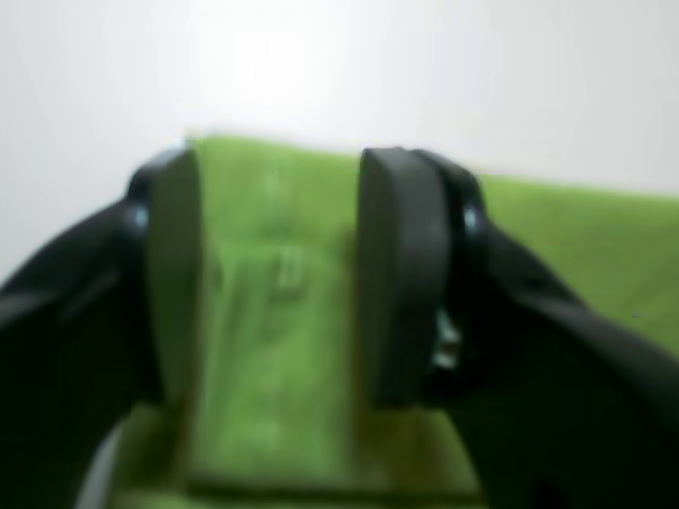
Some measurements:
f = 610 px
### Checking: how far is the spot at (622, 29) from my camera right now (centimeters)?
around 18 cm

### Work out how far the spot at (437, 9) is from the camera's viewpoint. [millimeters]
around 180 mm

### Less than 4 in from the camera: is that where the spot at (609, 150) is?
no

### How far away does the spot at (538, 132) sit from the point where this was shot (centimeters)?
around 18 cm

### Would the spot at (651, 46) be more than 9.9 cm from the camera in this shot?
yes

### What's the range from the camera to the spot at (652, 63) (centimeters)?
around 18 cm

